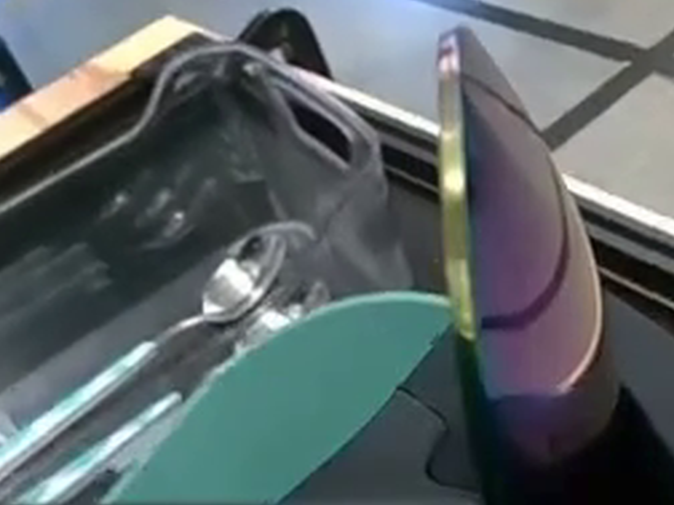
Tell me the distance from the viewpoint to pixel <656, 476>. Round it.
Approximately 7 centimeters.

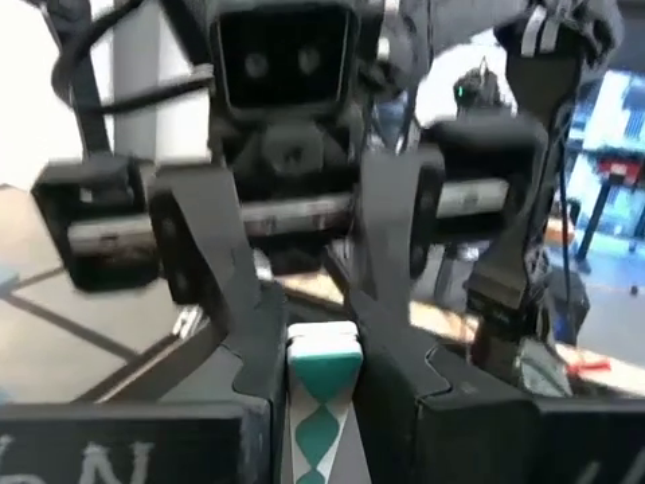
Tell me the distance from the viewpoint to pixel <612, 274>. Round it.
Approximately 366 centimeters.

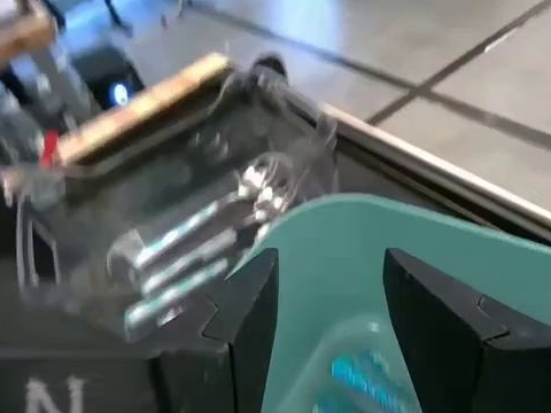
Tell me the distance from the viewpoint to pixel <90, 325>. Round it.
Approximately 36 centimeters.

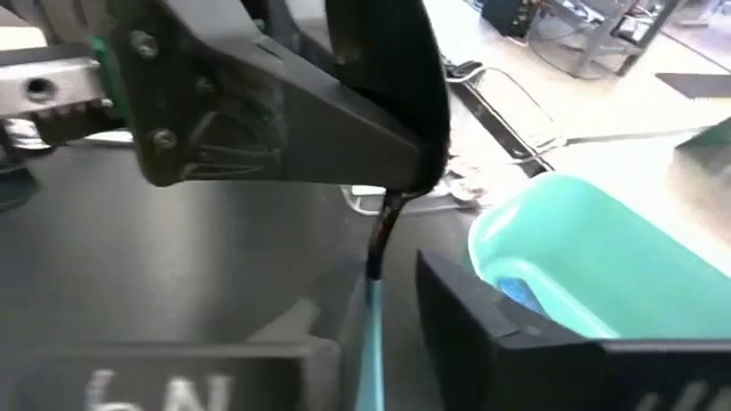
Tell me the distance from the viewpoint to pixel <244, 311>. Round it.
Approximately 32 centimeters.

